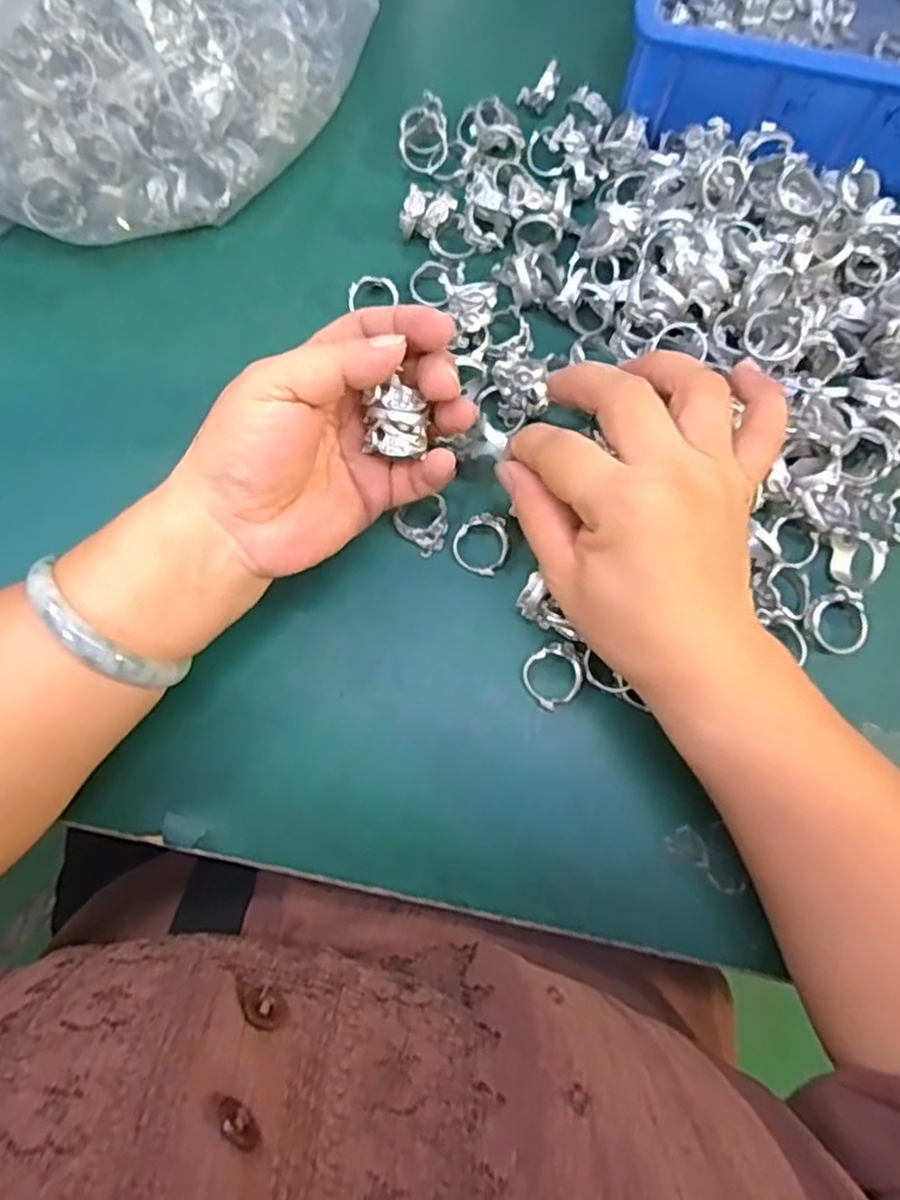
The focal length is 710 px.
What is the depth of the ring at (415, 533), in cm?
32.4
